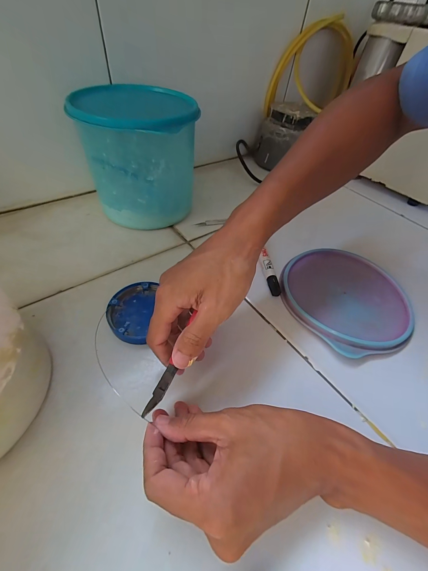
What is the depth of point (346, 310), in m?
0.32
